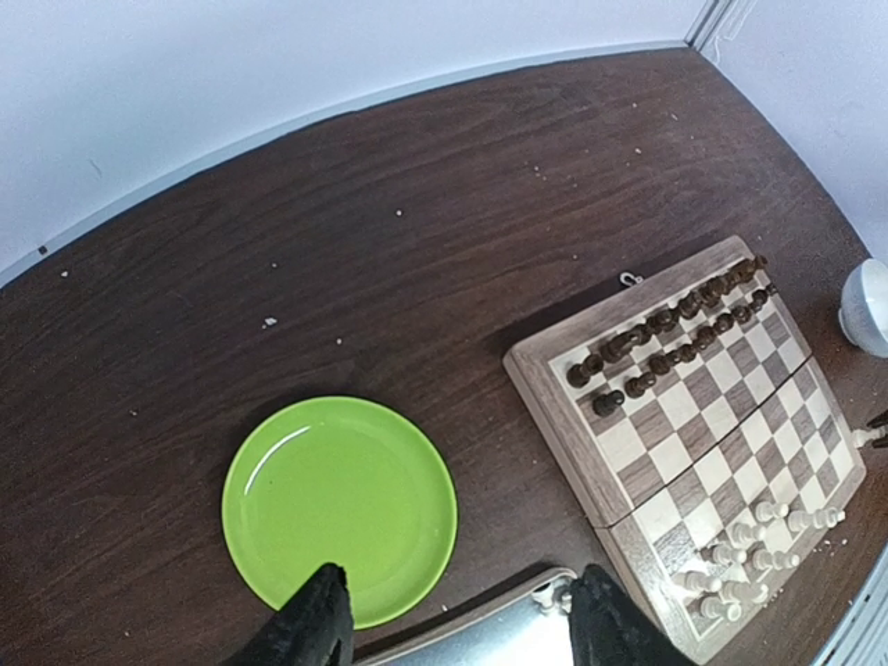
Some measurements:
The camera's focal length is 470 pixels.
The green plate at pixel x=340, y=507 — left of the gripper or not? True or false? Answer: True.
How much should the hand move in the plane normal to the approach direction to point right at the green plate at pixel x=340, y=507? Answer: 0.078 m to the left; 0.126 m down.
